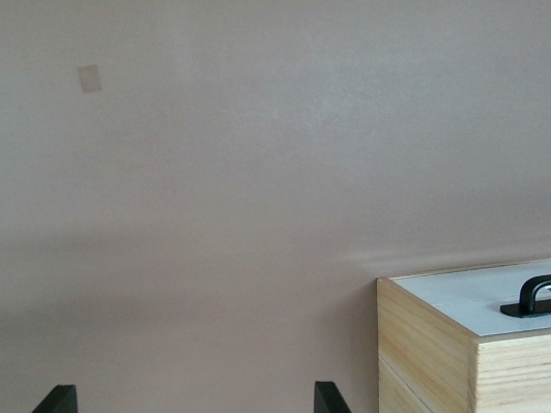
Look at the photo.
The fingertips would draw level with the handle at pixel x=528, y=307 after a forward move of 23.2 cm.
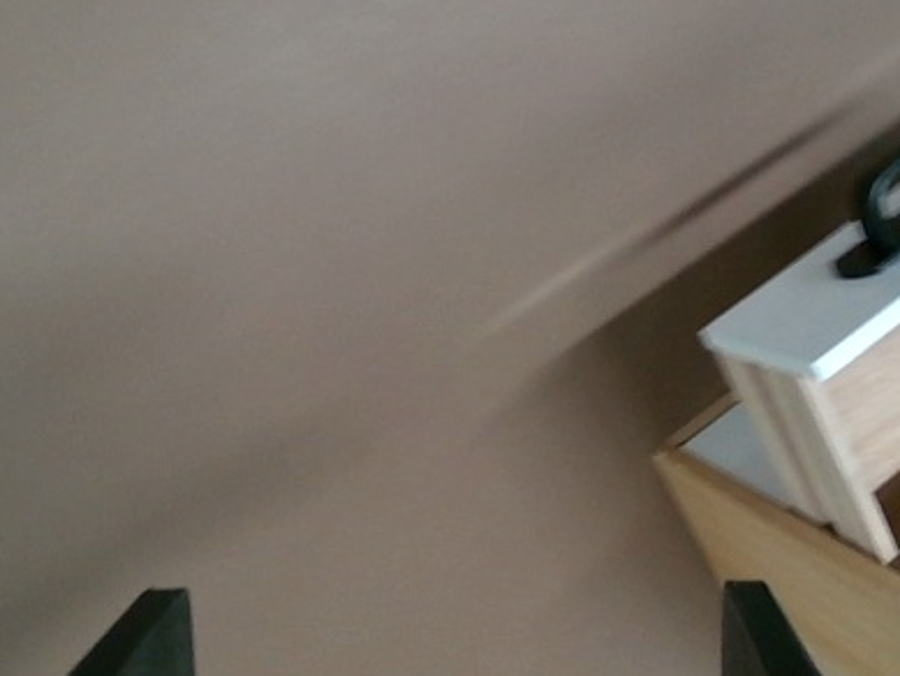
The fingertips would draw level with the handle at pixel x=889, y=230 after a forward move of 21.9 cm.
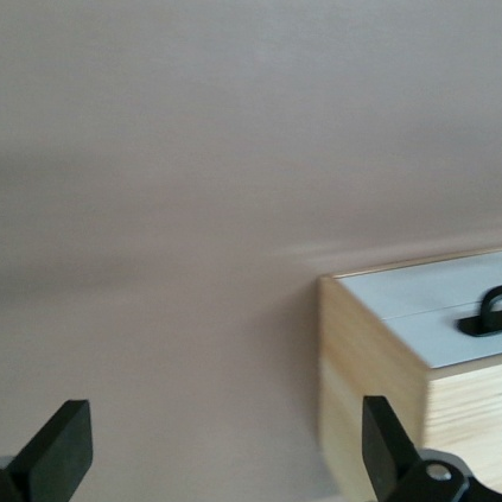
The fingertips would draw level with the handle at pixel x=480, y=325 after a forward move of 22.6 cm.
